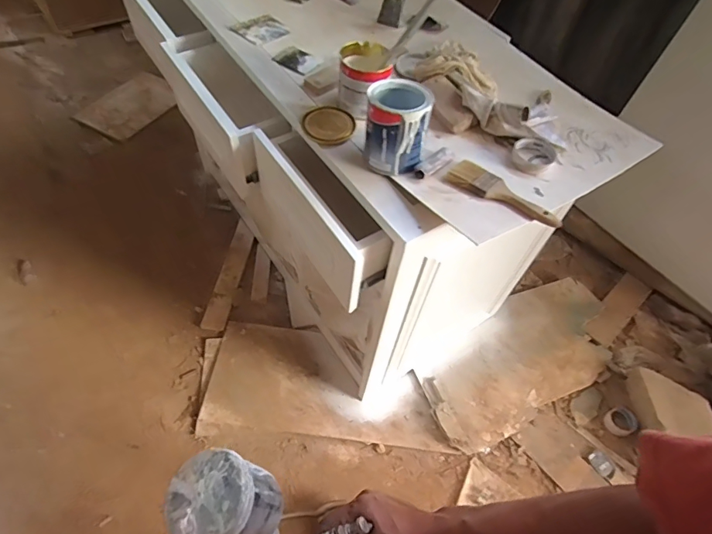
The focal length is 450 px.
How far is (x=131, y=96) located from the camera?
2.111 meters

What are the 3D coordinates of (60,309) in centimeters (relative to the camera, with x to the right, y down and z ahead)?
(-104.4, 14.9, 158.5)

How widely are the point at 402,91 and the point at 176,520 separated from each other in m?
0.706

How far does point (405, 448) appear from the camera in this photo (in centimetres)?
138.1

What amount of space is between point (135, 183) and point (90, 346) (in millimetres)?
747

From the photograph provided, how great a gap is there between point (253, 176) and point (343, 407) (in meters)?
0.780

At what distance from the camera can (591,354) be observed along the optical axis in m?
1.576

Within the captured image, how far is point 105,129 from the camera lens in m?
1.941

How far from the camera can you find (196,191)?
1909 mm

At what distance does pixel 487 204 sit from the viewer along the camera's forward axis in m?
0.768

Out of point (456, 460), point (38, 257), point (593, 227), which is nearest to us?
point (456, 460)

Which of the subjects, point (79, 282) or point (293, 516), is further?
point (79, 282)

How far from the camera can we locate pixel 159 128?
2040 millimetres

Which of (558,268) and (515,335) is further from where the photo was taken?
(558,268)

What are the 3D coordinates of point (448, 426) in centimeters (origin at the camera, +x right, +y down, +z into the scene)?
(29.1, 50.1, 141.2)

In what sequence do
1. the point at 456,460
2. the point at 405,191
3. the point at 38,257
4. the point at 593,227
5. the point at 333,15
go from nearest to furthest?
the point at 405,191, the point at 333,15, the point at 456,460, the point at 38,257, the point at 593,227

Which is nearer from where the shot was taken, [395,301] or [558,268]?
[395,301]

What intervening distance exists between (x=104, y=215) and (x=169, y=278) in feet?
1.425

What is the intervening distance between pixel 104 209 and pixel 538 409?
1816mm

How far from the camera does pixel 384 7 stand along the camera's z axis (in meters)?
1.135

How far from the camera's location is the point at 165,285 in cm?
166.7

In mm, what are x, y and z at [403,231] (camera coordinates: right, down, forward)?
(80, -59, 753)

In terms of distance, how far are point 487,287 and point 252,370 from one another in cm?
84.1
